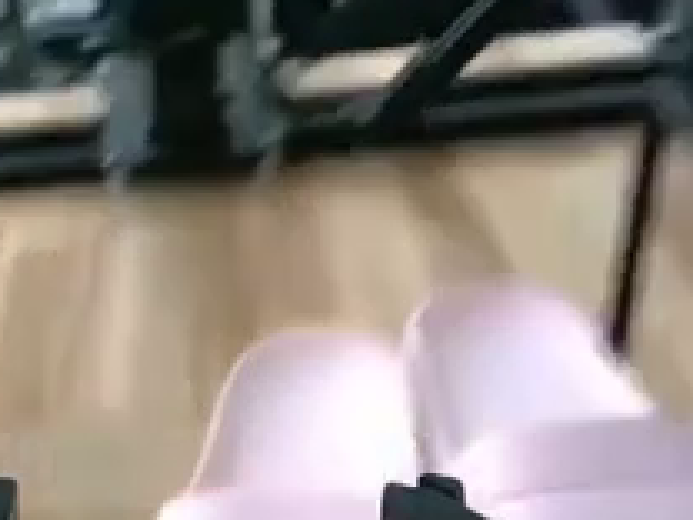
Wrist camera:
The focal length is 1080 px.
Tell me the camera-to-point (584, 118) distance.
About 81.5 cm.

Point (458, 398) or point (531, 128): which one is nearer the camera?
Point (458, 398).

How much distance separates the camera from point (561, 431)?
About 35.9 cm.

